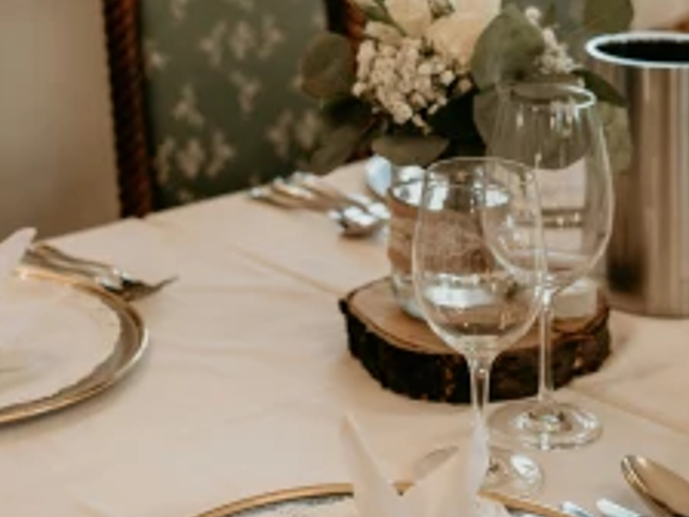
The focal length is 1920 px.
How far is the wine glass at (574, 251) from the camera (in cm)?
135.9
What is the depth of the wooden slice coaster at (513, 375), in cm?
146.7
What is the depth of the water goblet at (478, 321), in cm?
125.0
